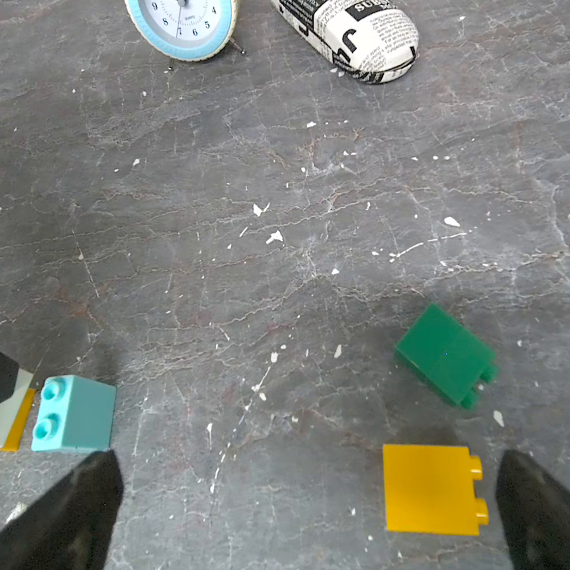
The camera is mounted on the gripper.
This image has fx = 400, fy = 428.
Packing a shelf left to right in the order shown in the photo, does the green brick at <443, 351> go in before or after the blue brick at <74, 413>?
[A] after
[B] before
[A]
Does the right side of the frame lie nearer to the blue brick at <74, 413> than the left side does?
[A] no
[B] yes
[A]
